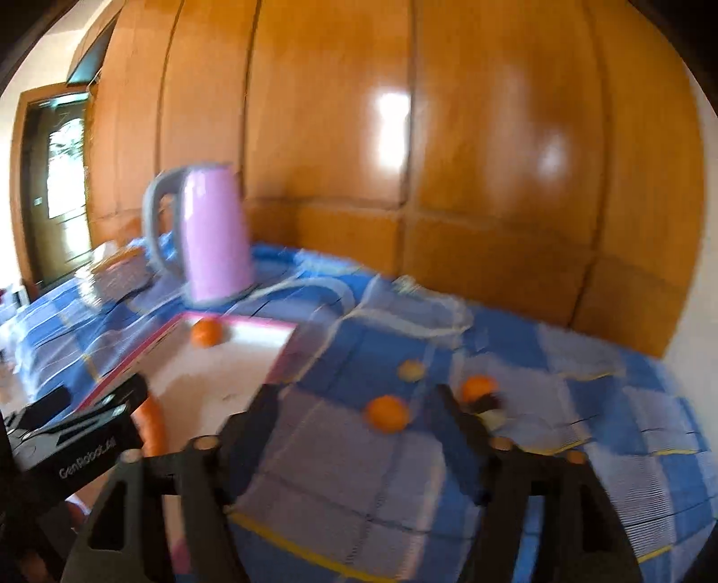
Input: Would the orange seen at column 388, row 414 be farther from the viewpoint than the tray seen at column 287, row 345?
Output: No.
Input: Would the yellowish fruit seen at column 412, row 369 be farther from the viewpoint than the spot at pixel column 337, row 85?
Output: No.
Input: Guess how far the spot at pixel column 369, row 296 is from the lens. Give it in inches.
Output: The depth of the spot at pixel column 369, row 296 is 19.0 in.
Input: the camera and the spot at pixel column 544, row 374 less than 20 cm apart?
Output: No.
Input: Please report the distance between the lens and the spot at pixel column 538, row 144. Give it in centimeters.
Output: The depth of the spot at pixel column 538, row 144 is 33.6 cm.
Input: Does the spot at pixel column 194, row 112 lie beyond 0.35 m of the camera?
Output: Yes.
